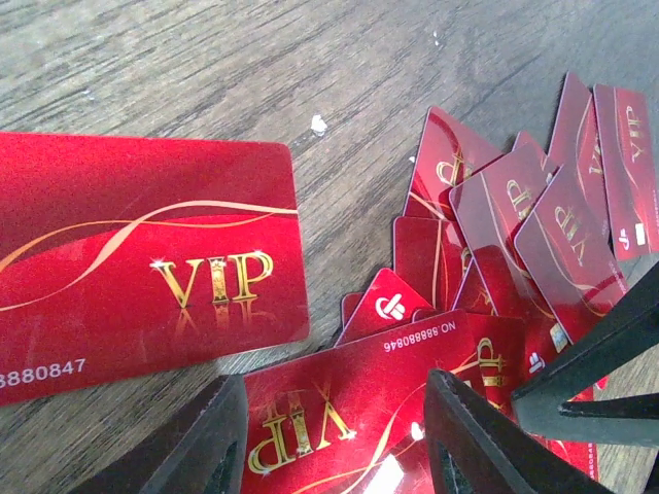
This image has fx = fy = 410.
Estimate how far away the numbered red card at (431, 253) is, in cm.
13.3
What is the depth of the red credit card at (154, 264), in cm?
9.5
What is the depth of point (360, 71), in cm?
12.6
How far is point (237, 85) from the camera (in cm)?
10.6
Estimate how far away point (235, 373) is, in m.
0.101
